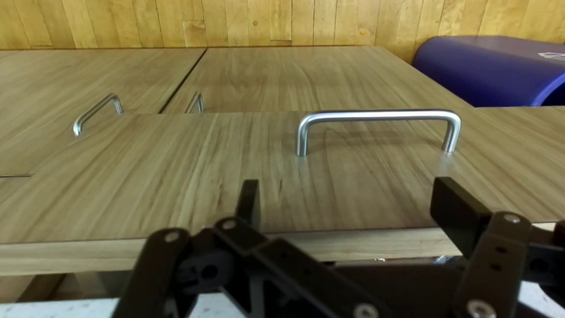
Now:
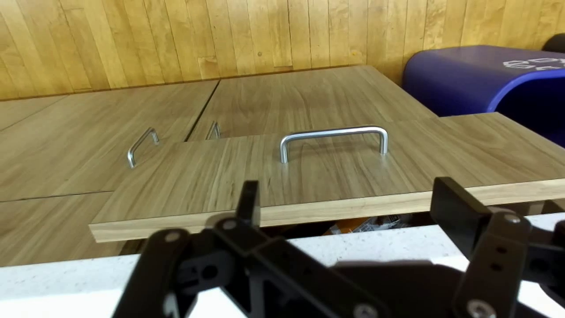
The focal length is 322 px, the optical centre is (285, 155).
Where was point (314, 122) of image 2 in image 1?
[323, 103]
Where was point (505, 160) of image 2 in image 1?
out of view
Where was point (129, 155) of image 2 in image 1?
[76, 127]
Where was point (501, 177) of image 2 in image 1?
out of view
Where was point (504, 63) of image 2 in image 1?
[540, 54]
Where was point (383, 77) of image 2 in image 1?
[399, 60]
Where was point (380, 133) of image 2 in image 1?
[450, 121]
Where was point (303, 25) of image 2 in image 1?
out of view
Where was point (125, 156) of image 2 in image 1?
[72, 128]
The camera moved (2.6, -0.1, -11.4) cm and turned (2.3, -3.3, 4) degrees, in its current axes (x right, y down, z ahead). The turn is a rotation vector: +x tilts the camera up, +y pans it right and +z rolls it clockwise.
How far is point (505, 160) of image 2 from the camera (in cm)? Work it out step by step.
Match in image 1: out of view, so can't triangulate
Estimated depth: about 31.4 cm
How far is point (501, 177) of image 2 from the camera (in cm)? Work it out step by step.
Match in image 1: out of view, so can't triangulate
Estimated depth: about 28.9 cm
